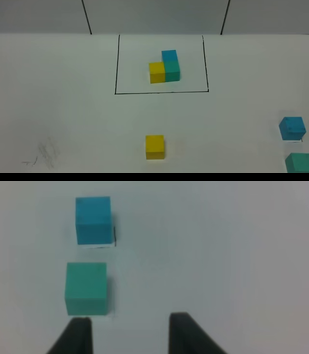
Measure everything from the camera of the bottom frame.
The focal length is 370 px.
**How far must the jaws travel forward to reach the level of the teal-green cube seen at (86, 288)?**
21.6 centimetres.

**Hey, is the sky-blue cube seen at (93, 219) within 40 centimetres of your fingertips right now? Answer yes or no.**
Yes.

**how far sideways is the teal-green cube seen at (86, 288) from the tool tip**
Left 2.4 centimetres.

